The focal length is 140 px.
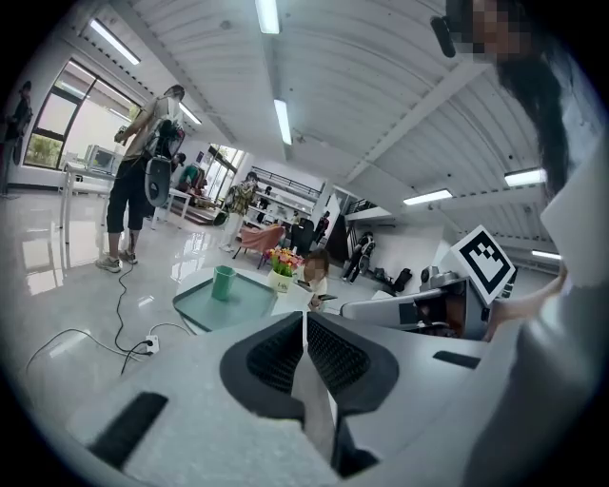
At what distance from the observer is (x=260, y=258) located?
308.8 centimetres

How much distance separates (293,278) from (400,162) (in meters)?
2.966

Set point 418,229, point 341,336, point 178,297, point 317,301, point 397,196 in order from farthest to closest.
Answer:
point 418,229
point 397,196
point 317,301
point 178,297
point 341,336

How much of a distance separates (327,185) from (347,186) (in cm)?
59.2

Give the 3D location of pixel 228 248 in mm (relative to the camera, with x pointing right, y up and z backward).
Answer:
(-1536, -118, -2724)

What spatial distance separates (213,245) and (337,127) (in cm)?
318.1

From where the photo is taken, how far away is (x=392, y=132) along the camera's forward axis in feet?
5.215

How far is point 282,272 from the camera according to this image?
0.637 metres

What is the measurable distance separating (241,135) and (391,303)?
4.768 m

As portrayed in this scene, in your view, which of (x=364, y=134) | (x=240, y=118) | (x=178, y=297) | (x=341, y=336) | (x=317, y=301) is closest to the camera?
(x=341, y=336)

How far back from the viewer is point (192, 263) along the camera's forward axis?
163.6cm

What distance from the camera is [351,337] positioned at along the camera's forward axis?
0.068m

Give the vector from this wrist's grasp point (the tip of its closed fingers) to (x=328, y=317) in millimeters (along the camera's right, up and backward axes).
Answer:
(10, 0, 14)

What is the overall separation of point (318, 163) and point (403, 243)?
4030mm

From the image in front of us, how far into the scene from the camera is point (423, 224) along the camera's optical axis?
13.056ft

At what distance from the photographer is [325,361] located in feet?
0.266

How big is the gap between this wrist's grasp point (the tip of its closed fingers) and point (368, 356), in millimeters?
62

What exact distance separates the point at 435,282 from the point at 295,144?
379.0 centimetres

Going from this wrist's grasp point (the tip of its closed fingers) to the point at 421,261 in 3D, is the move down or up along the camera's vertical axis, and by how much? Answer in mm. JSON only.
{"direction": "down", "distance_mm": 519}

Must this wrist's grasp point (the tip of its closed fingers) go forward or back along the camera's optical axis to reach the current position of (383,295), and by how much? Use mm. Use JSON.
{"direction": "forward", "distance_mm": 672}

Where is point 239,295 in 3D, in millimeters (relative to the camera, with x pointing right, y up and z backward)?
(-228, -184, -462)

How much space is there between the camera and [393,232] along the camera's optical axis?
5241mm

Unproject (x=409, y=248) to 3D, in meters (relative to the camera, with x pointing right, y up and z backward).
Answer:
(3.648, -0.201, -4.331)

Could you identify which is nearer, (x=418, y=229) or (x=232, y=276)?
(x=232, y=276)

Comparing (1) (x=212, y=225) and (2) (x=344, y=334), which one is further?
(1) (x=212, y=225)

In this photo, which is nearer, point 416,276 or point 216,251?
point 216,251

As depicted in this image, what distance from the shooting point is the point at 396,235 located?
5.045m
